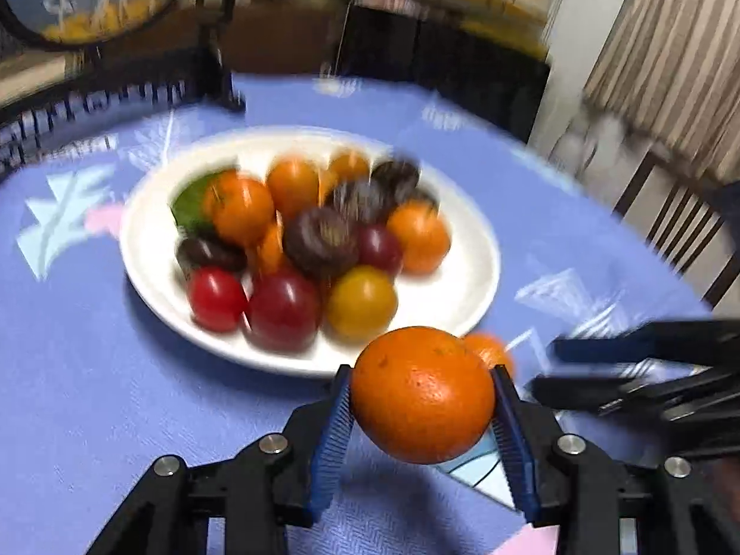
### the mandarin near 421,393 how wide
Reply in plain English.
Maybe 4.3 centimeters.

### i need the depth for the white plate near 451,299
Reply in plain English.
I'd estimate 23.6 centimeters.

